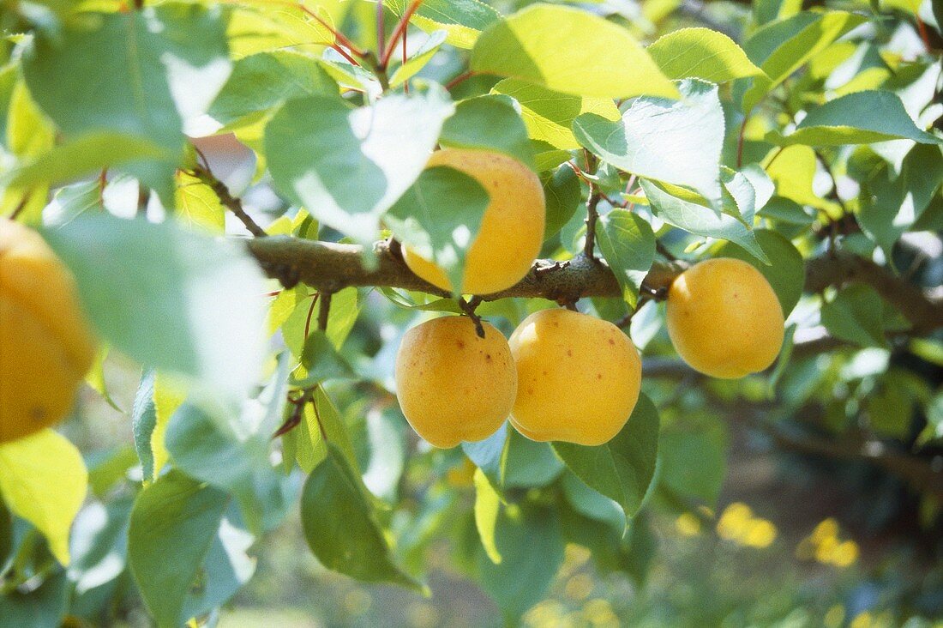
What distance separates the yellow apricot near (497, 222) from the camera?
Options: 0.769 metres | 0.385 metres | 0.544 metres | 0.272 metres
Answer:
0.385 metres
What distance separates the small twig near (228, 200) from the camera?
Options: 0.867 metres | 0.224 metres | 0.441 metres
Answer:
0.441 metres
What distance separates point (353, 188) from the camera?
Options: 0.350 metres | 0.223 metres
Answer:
0.350 metres
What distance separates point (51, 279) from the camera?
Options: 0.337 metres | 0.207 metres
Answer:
0.337 metres
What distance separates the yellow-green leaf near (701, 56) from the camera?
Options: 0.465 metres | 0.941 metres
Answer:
0.465 metres
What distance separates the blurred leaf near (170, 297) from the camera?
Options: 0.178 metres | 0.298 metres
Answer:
0.298 metres
